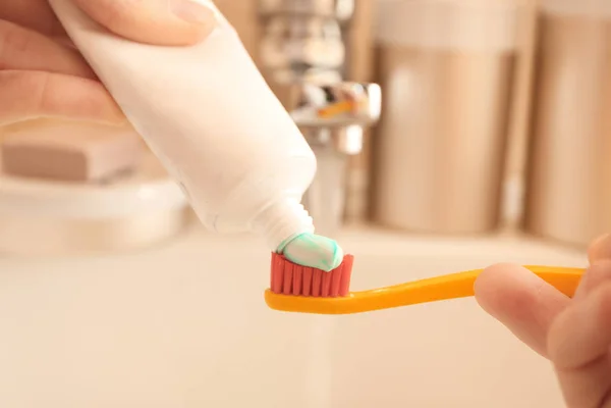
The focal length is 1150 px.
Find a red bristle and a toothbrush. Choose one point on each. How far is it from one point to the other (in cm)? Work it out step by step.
Red bristle: at (310, 278), depth ≈ 38.0 cm
Toothbrush: at (341, 300), depth ≈ 38.1 cm
Offset in the image plane ≈ 1.3 cm
Depth offset = 38.1 − 38.0 = 0.1 cm
Straight-line distance = √(offset in the image plane² + depth offset²) = √(1.3² + 0.1²) = 1.3 cm
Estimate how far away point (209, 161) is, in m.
0.361
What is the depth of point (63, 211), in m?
0.561
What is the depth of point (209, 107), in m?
0.366
